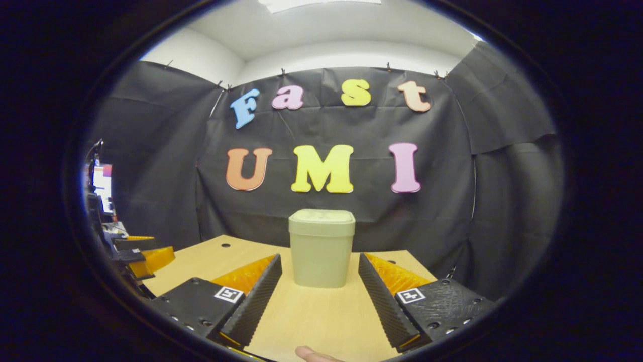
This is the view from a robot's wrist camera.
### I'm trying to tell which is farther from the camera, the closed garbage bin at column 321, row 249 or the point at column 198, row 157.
The farther one is the point at column 198, row 157.

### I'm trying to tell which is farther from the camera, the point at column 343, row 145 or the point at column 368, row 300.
The farther one is the point at column 343, row 145.

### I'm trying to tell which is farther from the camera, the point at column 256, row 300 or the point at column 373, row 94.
The farther one is the point at column 373, row 94.

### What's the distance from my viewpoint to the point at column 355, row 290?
The depth is 45.8 centimeters.

